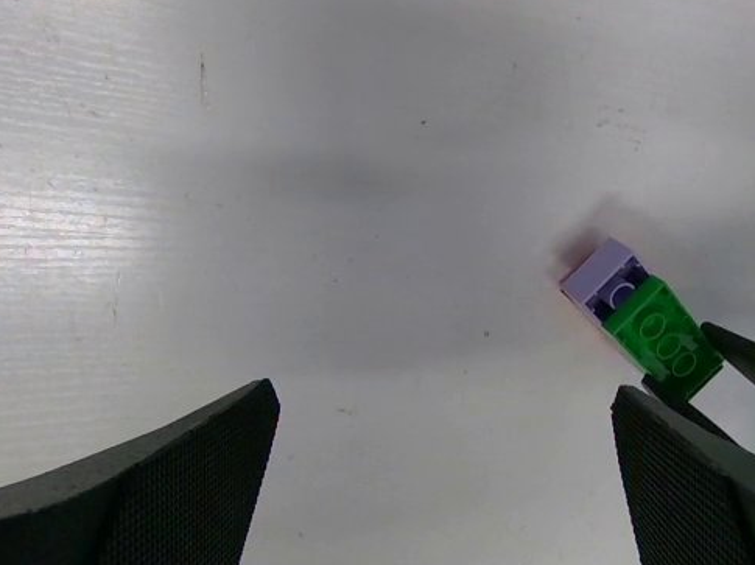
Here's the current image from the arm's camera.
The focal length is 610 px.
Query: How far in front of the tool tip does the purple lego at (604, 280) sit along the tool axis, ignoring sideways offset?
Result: about 3.9 inches
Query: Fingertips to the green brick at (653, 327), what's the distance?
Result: about 5.6 inches
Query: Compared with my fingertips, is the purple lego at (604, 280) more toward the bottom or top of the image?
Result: top
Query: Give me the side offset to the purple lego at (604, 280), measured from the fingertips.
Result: 2.5 inches right
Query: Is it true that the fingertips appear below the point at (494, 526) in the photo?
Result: no
